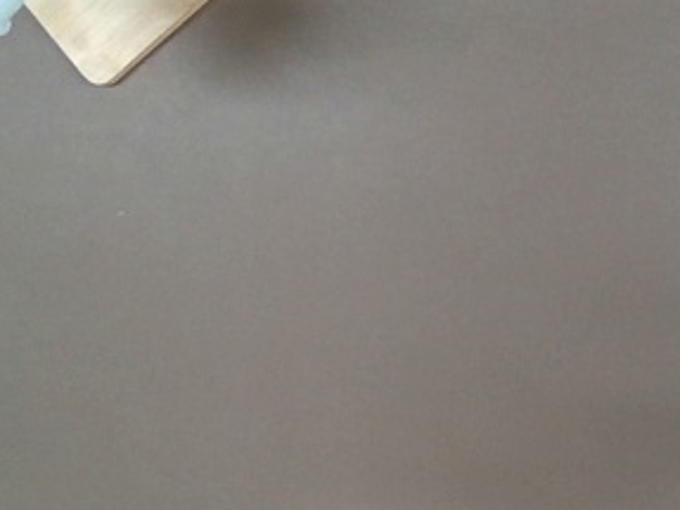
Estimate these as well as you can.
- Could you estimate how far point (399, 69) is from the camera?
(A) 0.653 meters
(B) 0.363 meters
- A
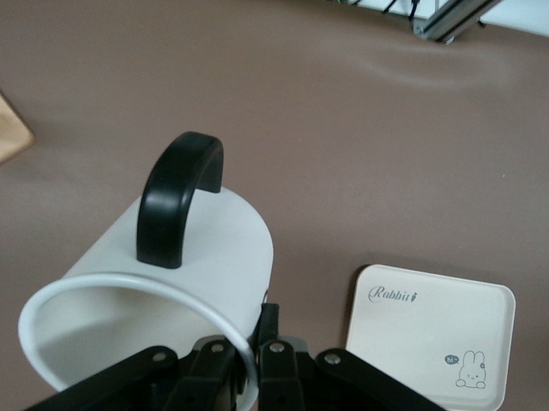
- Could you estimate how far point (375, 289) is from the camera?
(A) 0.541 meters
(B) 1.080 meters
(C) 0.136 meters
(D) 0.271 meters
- A
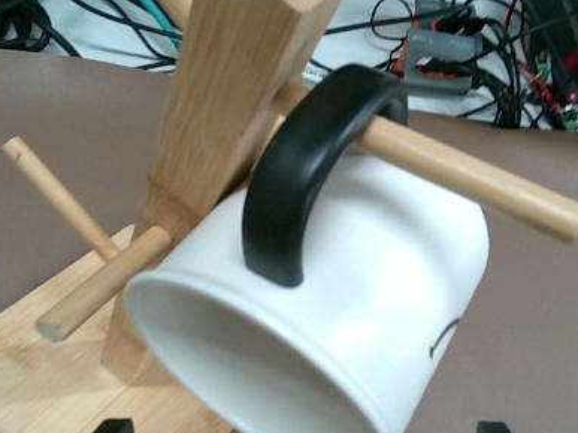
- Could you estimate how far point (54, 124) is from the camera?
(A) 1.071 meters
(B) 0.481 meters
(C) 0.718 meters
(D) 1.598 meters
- B
